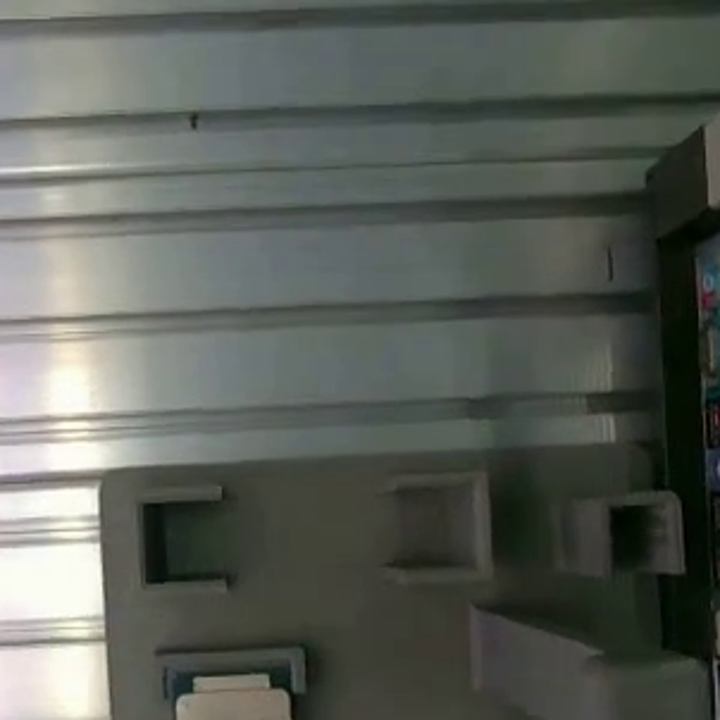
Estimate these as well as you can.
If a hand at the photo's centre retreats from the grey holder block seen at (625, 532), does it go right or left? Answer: left
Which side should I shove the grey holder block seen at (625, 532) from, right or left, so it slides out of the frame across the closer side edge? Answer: left
